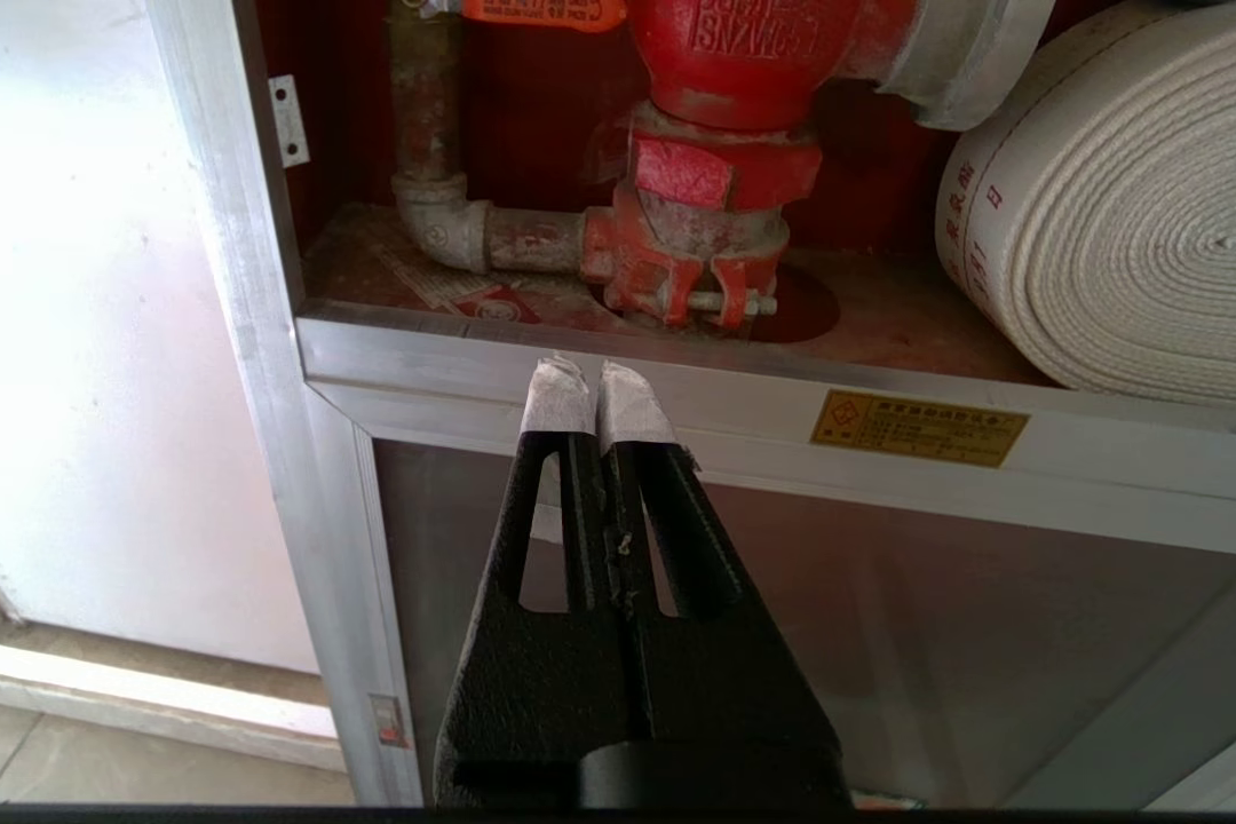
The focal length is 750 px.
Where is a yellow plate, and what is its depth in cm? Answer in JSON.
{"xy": [918, 426], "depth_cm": 35.2}
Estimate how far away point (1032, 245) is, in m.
0.326
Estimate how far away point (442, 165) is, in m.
0.394
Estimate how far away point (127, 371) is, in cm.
73.0
